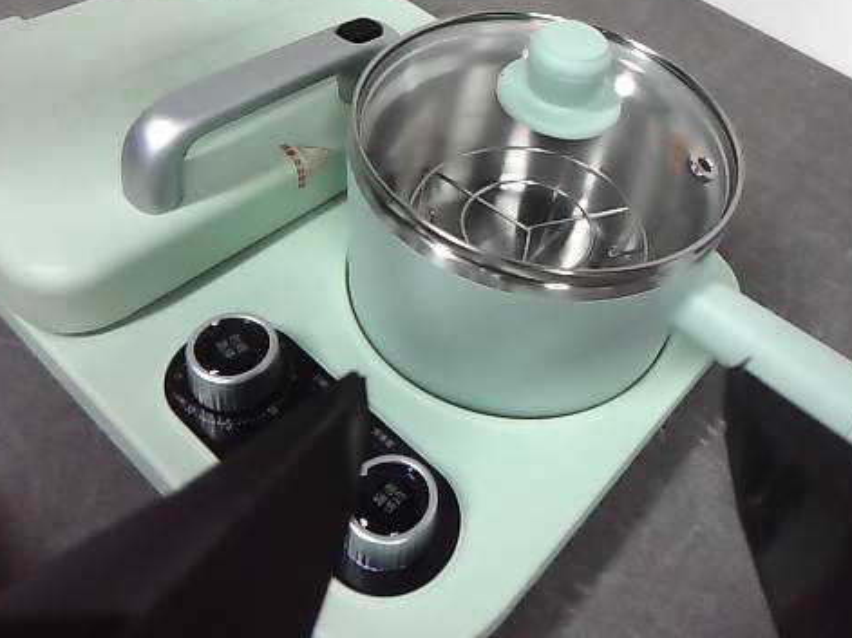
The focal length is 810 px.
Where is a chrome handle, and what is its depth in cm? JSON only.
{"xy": [158, 141], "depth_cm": 31.4}
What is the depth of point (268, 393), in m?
0.309
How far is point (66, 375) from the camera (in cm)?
31.3
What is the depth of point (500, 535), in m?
0.295
